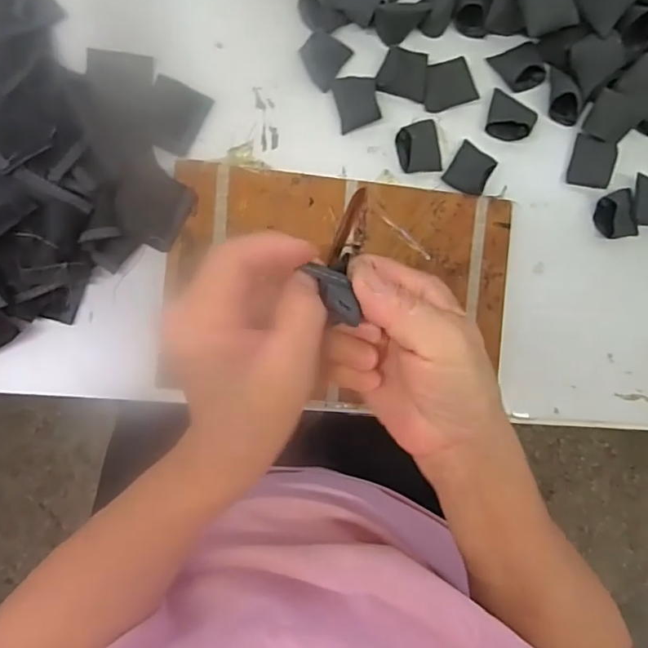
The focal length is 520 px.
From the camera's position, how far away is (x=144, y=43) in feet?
1.396

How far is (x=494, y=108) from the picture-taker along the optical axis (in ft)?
1.443

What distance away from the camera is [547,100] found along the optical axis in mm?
448

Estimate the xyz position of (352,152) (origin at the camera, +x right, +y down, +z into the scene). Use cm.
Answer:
(2.3, -14.2, 43.6)

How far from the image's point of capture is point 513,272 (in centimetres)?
43.7

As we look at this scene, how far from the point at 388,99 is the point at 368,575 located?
0.359 metres

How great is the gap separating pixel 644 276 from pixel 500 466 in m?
0.294

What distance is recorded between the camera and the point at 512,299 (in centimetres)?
43.5

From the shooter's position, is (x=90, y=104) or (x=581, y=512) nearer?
(x=90, y=104)

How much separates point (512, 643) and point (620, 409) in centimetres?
26.8

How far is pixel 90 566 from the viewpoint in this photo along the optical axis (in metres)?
0.277

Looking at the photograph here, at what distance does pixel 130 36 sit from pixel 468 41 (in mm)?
276

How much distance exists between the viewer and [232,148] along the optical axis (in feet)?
1.396

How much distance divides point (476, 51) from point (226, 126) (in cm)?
22.0

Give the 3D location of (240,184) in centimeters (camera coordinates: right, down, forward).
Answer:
(-6.5, -10.9, 41.0)

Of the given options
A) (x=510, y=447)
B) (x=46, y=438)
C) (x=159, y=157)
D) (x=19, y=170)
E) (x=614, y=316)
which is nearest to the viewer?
(x=510, y=447)

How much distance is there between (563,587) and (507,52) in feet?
1.344

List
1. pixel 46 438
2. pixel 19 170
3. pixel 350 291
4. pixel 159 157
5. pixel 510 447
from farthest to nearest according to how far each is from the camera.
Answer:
pixel 46 438 → pixel 159 157 → pixel 19 170 → pixel 510 447 → pixel 350 291

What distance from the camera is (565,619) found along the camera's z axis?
282mm

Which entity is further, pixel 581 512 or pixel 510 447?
pixel 581 512

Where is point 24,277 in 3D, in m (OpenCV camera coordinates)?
(-0.216, -0.033, 0.381)

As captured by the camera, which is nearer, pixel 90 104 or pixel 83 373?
pixel 90 104

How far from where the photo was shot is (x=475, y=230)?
1.409 feet
